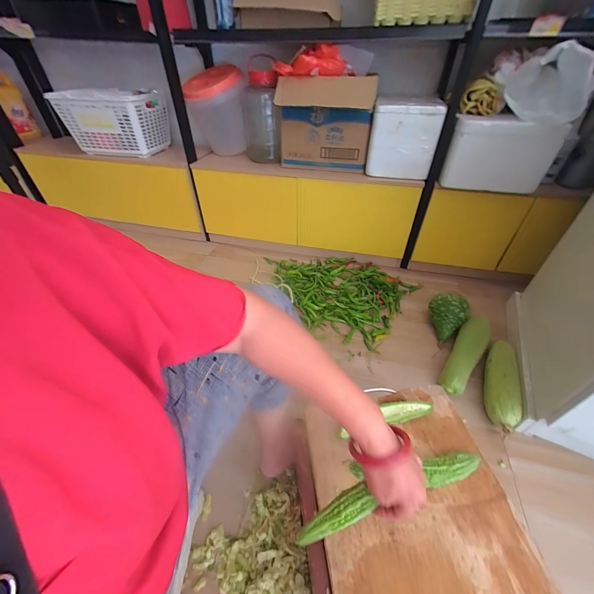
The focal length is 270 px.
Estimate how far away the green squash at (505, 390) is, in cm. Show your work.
Endpoints: (500, 340), (503, 428)
Actual size ≈ 26.0 cm
Apparent size = √((503 - 500)² + (428 - 340)²) = 88 px
Distance = focal length × actual size / apparent size = 270 × 26.0 / 88 = 79.8 cm
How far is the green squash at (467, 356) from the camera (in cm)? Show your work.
Endpoints: (484, 318), (446, 392)
Actual size ≈ 27.0 cm
Apparent size = √((484 - 446)² + (392 - 318)²) = 83 px
Distance = focal length × actual size / apparent size = 270 × 27.0 / 83 = 87.8 cm
